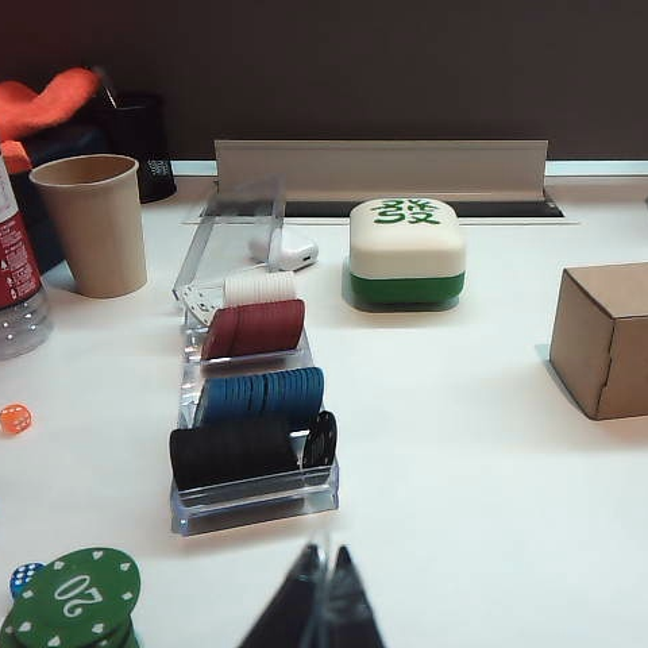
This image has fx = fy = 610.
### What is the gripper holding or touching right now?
Nothing that I can see.

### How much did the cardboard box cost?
I can't tell from a photo.

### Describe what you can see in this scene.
A white table holds a clear rack of white, red, blue and black poker chips, with some green chips and two small dice nearby. There is also a paper cup, part of a plastic bottle, a cardboard box, a white earbud and a cream and green block with green markings. A dark gripper points in from the bottom edge.

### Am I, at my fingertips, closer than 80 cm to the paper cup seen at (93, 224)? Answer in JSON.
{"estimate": true}

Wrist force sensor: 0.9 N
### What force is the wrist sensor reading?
0.9 N

